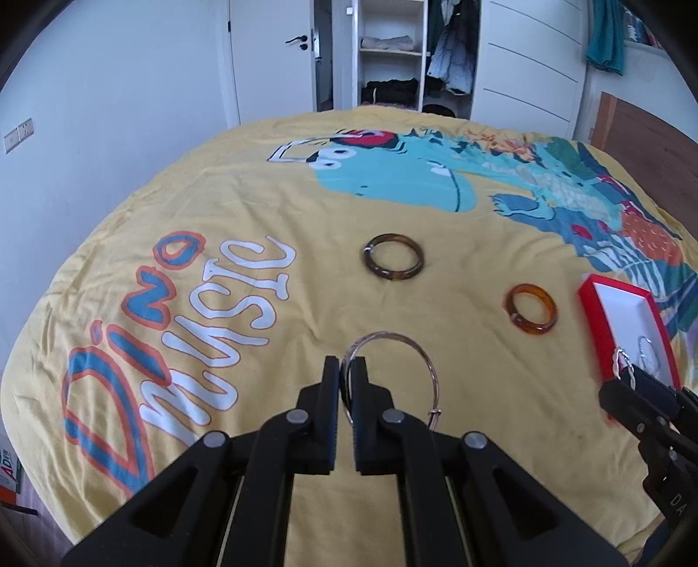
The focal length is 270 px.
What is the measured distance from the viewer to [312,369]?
23.5 cm

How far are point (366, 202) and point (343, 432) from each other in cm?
34.1

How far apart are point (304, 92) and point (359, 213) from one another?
1.585 m

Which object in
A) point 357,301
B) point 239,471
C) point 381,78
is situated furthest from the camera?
point 381,78

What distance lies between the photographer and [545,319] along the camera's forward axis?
0.264 m

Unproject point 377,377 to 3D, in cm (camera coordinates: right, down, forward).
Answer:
(2.9, 7.5, 23.2)

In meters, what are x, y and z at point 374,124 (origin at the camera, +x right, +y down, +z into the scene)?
(0.096, -0.574, 0.772)

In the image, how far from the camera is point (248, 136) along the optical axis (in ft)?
2.478

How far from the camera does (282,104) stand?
151.7 centimetres

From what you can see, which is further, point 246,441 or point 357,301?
point 357,301

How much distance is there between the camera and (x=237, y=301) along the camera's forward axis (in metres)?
0.280

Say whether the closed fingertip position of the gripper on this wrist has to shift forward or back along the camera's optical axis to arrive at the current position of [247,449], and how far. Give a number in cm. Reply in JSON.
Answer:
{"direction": "back", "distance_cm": 6.7}

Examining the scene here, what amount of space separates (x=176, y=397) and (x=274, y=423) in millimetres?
191

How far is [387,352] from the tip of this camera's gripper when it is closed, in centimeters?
12.7

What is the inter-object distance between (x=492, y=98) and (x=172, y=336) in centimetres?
167.4

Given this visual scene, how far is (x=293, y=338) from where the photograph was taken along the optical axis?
0.844 feet

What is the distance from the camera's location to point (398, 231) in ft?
1.191

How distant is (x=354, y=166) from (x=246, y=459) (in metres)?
0.553

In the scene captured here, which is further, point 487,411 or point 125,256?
point 125,256

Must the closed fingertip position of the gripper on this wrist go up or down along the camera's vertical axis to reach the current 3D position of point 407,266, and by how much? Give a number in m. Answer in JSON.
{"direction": "up", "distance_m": 0.068}

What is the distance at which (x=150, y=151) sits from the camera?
1158 mm

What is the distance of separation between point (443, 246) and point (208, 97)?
221.7cm

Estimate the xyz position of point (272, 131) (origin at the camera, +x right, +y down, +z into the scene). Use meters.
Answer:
(-0.250, -0.560, 0.775)

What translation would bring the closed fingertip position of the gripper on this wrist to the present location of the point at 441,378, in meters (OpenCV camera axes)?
(0.089, 0.043, 0.097)

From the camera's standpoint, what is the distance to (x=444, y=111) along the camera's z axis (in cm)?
147.8

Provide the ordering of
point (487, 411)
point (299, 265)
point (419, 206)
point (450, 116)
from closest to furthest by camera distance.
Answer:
point (487, 411) < point (299, 265) < point (419, 206) < point (450, 116)

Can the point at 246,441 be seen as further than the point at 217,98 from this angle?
No
